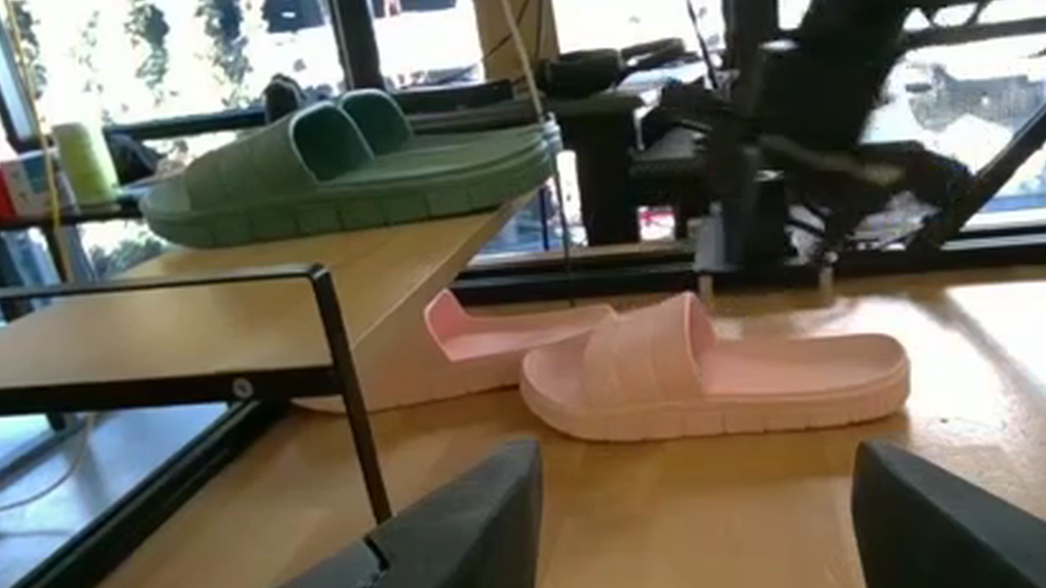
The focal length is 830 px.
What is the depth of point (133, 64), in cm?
276.3
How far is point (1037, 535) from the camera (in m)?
0.077
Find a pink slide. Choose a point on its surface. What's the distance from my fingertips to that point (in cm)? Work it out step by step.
Where the fingertips would meet: at (705, 476), depth ≈ 11.0 cm
Pink slide: at (640, 383), depth ≈ 51.7 cm
Ahead = object depth − fingertip depth = 51.7 − 11.0 = 40.7 cm
Right of the fingertips ≈ -0.3 cm
Down from the fingertips ≈ 1.3 cm
Straight-line distance = √(ahead² + right² + down²) = √(40.7² + (-0.3)² + 1.3²) = 40.7 cm
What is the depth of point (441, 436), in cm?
56.3
